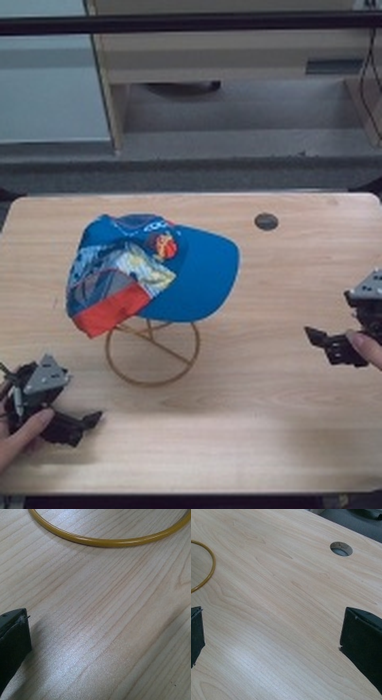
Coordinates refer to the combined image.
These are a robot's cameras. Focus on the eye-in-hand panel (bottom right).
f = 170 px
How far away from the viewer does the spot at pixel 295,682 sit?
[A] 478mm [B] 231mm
[B]
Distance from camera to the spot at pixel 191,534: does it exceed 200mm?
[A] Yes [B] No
[A]
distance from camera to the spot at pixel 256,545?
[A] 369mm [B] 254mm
[A]
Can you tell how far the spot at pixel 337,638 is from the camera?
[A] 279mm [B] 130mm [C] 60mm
[A]
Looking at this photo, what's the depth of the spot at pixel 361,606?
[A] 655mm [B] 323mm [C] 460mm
[B]
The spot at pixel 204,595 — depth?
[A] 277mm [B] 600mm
[A]
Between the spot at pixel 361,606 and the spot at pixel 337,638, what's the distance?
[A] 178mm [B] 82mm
[B]
